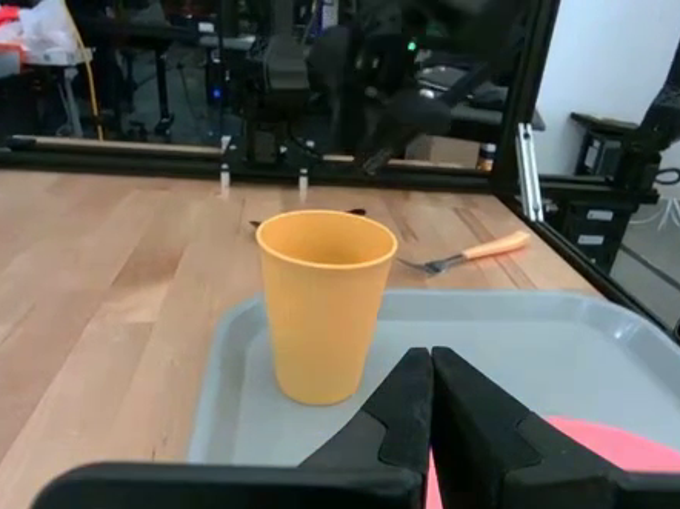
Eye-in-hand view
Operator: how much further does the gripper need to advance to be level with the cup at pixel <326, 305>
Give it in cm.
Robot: 15.8 centimetres
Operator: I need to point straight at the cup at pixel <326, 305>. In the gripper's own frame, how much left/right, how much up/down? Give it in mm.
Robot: left by 41 millimetres / down by 51 millimetres
